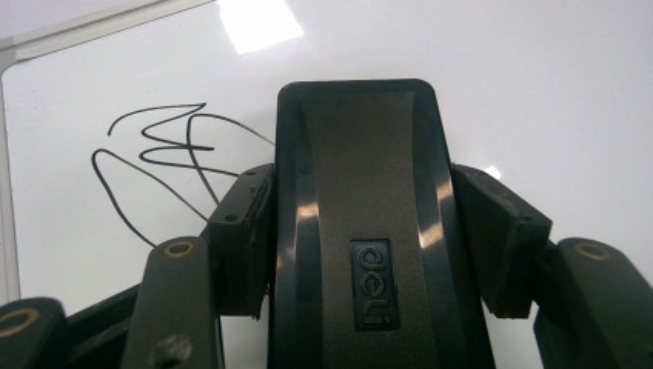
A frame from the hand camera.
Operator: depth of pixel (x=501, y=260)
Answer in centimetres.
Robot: 7.2 cm
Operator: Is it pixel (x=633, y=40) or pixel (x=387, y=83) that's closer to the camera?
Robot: Pixel (x=387, y=83)
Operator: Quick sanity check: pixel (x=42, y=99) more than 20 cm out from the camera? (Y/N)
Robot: N
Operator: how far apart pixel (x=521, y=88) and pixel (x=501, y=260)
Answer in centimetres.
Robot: 10.8 cm
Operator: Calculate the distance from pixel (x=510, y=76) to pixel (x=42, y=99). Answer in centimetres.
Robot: 20.8 cm
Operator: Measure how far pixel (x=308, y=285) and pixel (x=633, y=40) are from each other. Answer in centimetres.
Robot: 19.9 cm
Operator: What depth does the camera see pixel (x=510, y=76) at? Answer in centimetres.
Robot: 15.1 cm
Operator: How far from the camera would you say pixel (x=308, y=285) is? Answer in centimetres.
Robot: 7.6 cm
